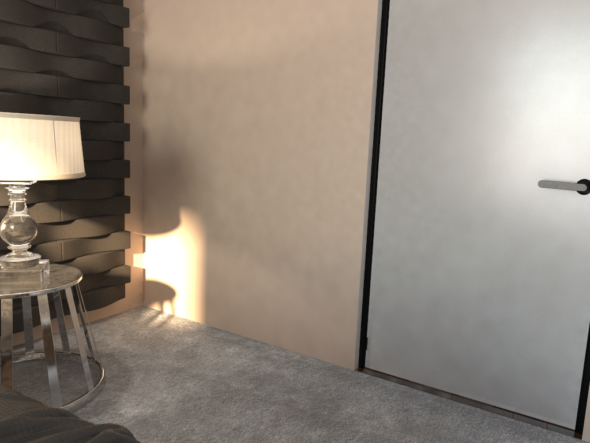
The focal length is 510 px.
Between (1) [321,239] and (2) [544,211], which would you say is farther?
(1) [321,239]

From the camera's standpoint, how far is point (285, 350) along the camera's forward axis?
103 inches

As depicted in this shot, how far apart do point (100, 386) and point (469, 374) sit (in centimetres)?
155

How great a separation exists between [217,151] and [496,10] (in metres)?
1.53

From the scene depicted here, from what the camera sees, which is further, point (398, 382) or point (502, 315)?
point (398, 382)

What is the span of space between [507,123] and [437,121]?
292mm

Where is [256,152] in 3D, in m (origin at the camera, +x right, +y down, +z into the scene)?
(-0.19, -0.35, 2.60)

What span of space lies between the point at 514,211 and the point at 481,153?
0.27 meters

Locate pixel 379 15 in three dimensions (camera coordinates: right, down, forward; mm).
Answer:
(364, -888, 2159)

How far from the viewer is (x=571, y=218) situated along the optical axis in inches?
72.2

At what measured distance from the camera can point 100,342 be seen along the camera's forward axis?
106 inches

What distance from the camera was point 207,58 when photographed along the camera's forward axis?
2.72 metres

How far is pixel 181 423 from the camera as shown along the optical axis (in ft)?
6.45

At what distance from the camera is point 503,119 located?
1.94m

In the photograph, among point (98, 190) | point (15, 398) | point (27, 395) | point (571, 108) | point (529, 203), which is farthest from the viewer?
point (98, 190)

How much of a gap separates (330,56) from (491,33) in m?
0.71

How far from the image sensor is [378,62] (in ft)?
7.24

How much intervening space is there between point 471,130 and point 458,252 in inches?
20.3

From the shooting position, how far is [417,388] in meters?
2.24

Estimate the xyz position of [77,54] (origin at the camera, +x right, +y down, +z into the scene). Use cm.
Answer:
(-106, -82, 261)

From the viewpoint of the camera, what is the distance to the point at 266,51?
8.20ft

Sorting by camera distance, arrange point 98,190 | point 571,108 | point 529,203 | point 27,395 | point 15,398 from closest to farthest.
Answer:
point 15,398
point 571,108
point 529,203
point 27,395
point 98,190

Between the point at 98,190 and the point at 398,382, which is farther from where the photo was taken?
the point at 98,190
